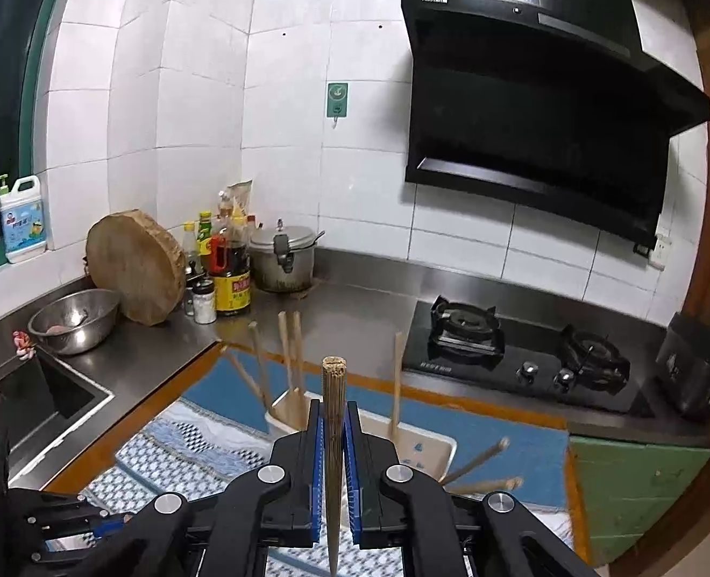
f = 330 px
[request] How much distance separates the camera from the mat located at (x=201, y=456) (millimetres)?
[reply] about 394 millimetres
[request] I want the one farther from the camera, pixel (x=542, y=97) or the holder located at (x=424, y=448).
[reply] pixel (x=542, y=97)
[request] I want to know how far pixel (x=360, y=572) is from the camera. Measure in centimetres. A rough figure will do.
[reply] about 27 centimetres
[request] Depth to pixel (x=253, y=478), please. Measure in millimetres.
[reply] about 70 millimetres
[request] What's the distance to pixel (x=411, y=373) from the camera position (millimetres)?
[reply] about 702 millimetres
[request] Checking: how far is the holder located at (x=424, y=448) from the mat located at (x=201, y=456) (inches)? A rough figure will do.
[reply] about 12 inches
